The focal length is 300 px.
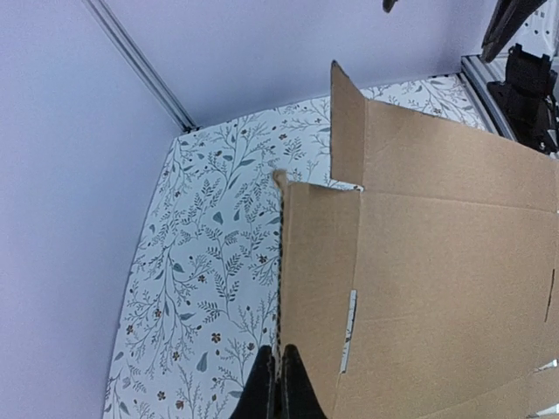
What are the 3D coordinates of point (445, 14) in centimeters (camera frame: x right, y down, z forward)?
(35.1, -39.8, 46.5)

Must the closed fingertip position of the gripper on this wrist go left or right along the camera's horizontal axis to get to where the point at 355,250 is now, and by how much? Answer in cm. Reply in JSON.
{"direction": "right", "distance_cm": 4.8}

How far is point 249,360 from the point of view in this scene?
377 millimetres

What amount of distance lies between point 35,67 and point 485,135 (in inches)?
25.47

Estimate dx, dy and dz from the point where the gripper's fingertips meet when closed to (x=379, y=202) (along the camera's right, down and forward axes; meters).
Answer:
(0.065, -0.054, 0.089)

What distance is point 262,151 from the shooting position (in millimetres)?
594

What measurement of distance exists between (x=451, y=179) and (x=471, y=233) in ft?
0.149

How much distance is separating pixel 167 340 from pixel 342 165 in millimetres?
425

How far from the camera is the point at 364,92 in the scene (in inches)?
23.04

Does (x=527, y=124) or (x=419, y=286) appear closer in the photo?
(x=419, y=286)

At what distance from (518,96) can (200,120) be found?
2.502 feet

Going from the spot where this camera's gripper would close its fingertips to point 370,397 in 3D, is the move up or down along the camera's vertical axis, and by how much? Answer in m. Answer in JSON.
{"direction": "down", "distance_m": 0.086}

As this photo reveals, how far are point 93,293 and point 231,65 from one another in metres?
0.570

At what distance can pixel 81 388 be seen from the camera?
37.7 centimetres

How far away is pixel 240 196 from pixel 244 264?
13.7 centimetres

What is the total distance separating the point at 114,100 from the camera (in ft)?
1.839

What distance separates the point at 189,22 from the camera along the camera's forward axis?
545mm

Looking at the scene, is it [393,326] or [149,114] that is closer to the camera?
[393,326]

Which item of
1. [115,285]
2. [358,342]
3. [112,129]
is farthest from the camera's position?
[112,129]

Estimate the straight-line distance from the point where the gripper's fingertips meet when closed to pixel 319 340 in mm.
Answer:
71

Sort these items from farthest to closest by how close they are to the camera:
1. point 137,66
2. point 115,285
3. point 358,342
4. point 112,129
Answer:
point 137,66 → point 112,129 → point 115,285 → point 358,342

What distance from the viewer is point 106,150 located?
535 millimetres

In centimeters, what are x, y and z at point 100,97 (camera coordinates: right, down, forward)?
(-36.9, -22.6, 52.2)

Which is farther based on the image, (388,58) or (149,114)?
(149,114)

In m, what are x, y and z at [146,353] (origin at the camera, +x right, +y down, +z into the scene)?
(-0.225, 0.255, 0.437)

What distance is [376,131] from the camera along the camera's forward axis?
18.2 centimetres

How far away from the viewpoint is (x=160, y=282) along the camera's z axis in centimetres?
51.0
